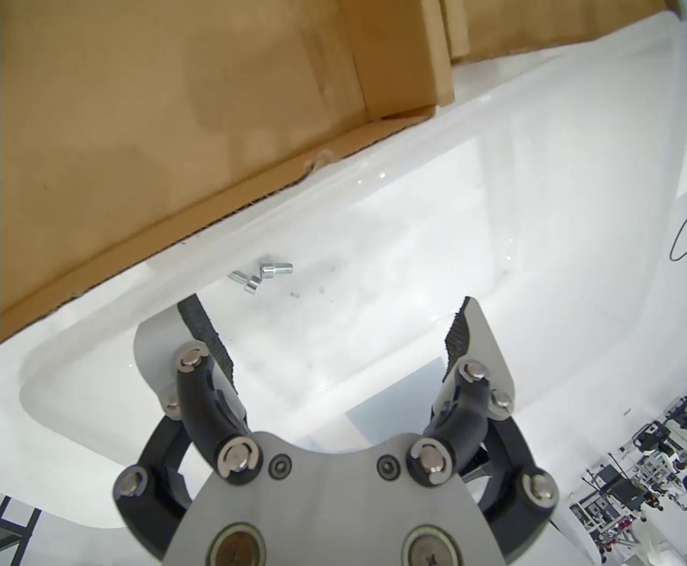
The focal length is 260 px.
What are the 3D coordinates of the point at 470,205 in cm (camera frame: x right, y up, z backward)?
(11.0, 6.7, -20.4)

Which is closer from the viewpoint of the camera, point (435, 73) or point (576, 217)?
point (435, 73)

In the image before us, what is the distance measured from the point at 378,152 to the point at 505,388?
151 millimetres

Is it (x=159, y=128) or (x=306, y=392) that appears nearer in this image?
(x=159, y=128)

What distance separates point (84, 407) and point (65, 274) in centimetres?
11.6

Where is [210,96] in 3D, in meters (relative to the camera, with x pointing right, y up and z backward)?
(-0.063, 0.098, -0.125)

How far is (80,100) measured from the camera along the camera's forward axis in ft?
0.358

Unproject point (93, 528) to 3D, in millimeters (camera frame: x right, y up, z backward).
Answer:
(-266, -264, -244)

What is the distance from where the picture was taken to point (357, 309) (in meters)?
0.217

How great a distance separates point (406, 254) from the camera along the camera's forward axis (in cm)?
20.7

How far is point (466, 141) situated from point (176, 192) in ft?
0.635

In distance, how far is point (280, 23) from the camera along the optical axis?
12.0cm

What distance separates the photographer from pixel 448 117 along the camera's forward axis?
0.168 metres

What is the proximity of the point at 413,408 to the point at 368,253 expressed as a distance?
0.697 feet

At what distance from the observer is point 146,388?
0.633 feet

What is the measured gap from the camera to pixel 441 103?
0.099 meters

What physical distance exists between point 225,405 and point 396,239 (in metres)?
0.164

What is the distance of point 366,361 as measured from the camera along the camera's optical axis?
9.76 inches

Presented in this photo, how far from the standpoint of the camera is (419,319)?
243mm

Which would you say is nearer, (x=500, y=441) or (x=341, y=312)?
(x=500, y=441)

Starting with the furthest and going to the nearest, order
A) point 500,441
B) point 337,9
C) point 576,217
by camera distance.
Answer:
1. point 576,217
2. point 337,9
3. point 500,441

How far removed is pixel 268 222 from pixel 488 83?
0.177 meters

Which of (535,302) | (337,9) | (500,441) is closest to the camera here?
(500,441)
